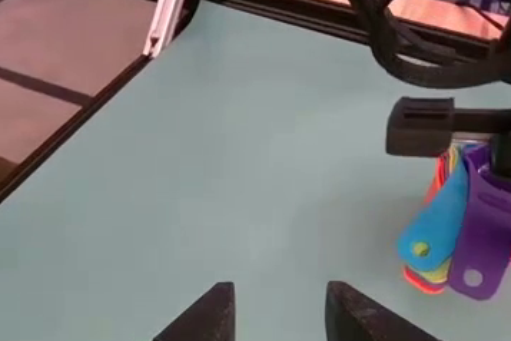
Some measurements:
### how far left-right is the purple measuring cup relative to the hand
0.139 m right

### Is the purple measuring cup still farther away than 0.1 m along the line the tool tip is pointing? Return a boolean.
True

